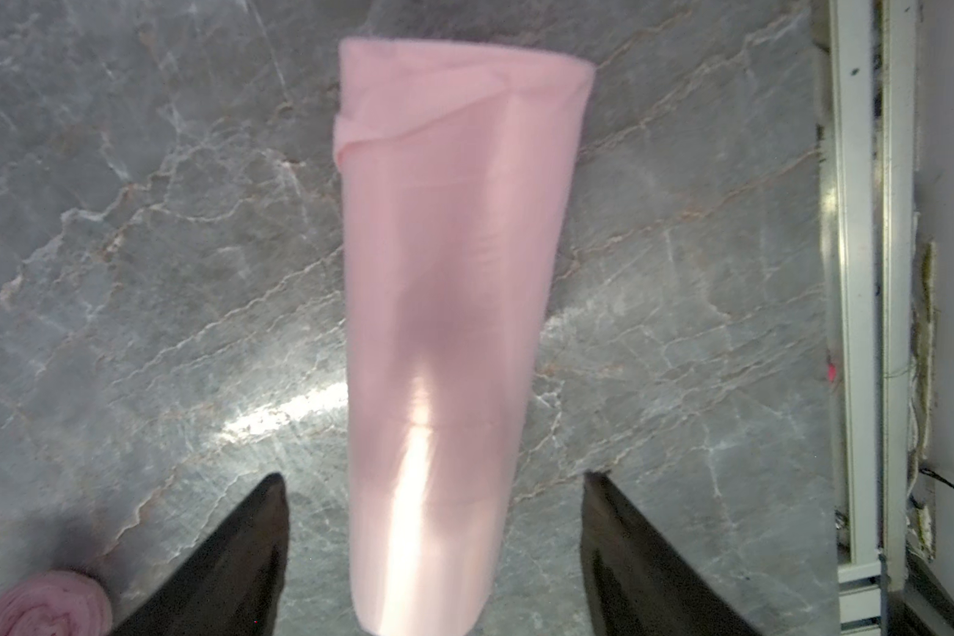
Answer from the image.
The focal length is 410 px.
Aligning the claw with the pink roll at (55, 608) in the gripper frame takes 141 mm to the left and 87 mm down.
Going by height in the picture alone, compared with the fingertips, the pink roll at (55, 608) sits lower.
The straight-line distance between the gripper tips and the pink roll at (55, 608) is 167 mm.
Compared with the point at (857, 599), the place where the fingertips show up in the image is higher.
